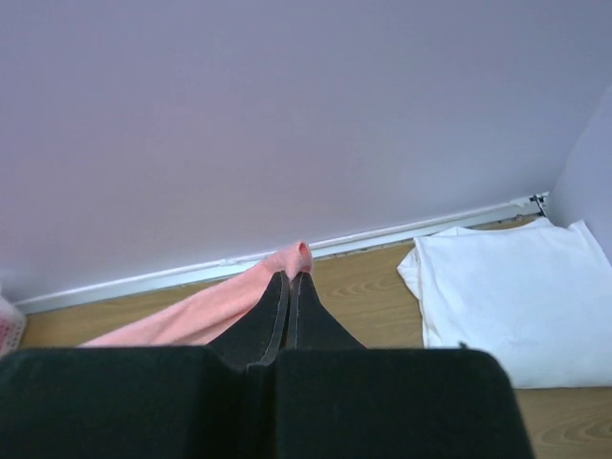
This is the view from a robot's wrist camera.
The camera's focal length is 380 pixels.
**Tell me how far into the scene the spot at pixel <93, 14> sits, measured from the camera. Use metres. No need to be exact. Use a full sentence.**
From where the picture was taken, the spot at pixel <93, 14> is about 0.31 m away.

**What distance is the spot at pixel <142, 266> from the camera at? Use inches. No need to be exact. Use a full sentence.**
The spot at pixel <142, 266> lies at roughly 26 in from the camera.

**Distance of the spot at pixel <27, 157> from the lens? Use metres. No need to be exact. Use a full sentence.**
The estimated depth of the spot at pixel <27, 157> from the camera is 0.43 m.

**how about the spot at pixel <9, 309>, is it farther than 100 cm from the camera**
no

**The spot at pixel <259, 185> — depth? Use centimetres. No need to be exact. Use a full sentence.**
Relative to the camera, the spot at pixel <259, 185> sits at a depth of 52 cm.

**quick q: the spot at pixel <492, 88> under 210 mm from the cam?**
no

